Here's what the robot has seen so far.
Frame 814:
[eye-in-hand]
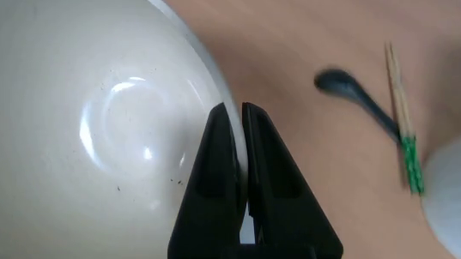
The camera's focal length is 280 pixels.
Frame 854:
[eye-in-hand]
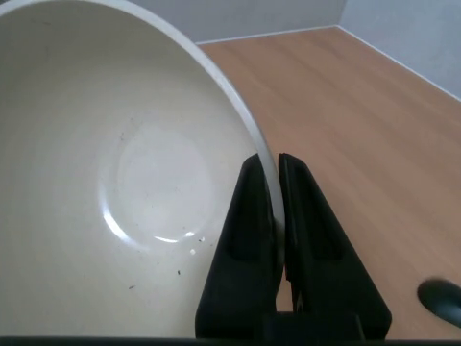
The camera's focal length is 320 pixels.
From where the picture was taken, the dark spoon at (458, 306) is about 27.4 cm away.
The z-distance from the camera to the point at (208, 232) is 16.6 cm.
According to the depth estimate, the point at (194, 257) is 16.8 cm from the camera.
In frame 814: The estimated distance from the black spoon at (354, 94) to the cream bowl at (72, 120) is 31.3 cm.
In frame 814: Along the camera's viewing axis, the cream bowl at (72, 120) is 15.9 cm out.
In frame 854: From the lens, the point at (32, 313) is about 14.9 cm away.
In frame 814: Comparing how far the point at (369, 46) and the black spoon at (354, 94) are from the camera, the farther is the point at (369, 46).
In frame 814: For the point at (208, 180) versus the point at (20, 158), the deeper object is the point at (20, 158).
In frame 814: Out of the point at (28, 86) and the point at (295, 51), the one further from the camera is the point at (295, 51).
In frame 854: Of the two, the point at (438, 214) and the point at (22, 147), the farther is the point at (438, 214).
